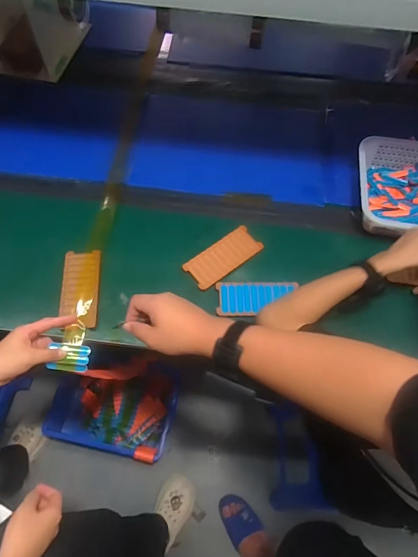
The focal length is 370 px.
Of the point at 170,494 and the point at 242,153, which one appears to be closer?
the point at 242,153

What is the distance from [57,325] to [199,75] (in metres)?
0.871

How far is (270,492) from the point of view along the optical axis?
126.3cm

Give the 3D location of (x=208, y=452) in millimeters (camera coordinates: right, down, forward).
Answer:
(-3, 635, 1333)

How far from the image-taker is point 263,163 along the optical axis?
1.038m

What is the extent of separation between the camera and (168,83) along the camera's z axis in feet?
3.723

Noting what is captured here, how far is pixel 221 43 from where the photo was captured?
102.2cm

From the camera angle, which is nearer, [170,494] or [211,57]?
[211,57]

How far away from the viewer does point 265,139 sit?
1.044m

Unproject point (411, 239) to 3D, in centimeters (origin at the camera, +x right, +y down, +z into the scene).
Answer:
(38.2, -7.4, 68.8)

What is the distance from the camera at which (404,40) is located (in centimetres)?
85.9

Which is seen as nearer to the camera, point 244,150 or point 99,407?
point 244,150

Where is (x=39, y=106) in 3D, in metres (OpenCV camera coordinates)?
(-0.521, -0.529, 1.121)

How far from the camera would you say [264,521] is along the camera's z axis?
4.027 feet

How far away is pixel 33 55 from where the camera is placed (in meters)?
1.035

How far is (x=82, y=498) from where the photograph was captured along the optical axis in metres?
1.261

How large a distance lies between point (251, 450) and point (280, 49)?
129.0 cm

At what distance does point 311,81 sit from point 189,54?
14.25 inches

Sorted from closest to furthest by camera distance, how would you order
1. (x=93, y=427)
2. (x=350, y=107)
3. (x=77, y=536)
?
(x=77, y=536)
(x=350, y=107)
(x=93, y=427)

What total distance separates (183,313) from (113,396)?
3.053 ft

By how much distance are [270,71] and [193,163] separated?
1.097 ft

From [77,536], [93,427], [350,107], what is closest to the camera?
[77,536]

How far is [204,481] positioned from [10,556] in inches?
37.10
